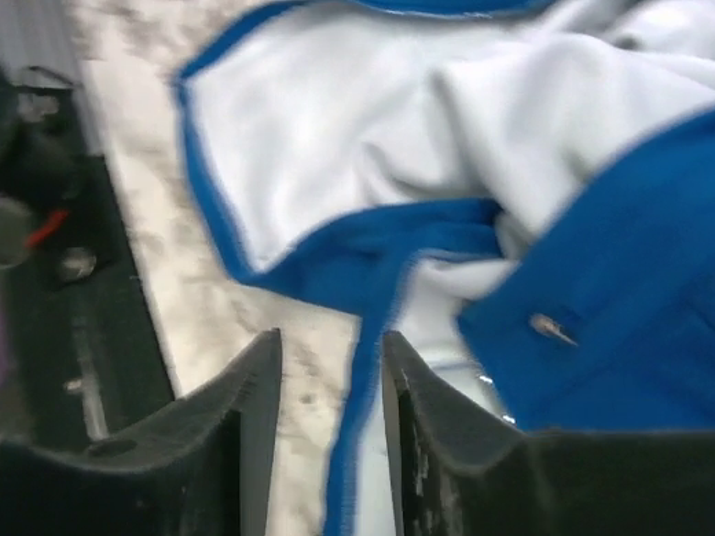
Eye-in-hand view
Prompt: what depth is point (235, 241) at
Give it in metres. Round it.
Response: 0.38 metres

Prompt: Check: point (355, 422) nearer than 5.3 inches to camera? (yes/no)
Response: no

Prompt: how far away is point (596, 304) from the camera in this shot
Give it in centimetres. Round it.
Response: 25 centimetres

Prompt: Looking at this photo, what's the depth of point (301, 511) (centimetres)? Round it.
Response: 34 centimetres

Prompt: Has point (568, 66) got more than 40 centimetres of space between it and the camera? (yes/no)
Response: no

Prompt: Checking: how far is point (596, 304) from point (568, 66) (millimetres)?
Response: 126 millimetres

